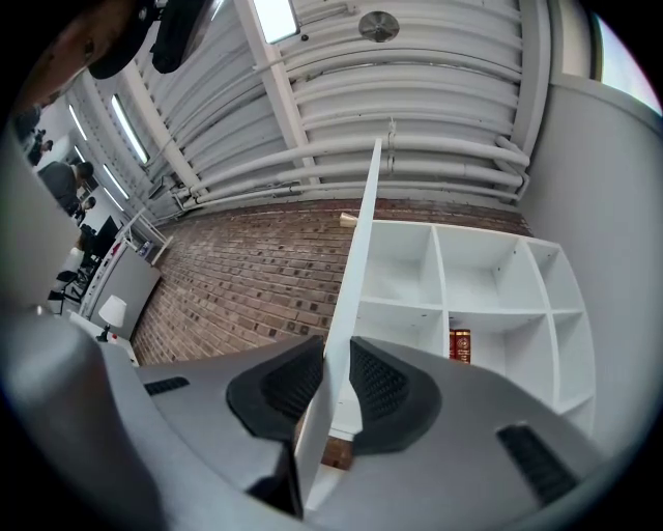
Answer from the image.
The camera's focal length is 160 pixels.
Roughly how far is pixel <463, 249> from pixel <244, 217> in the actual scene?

Around 1808 mm.

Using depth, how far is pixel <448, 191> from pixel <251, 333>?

Around 1583 mm.

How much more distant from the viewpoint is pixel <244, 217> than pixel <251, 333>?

Around 760 mm.

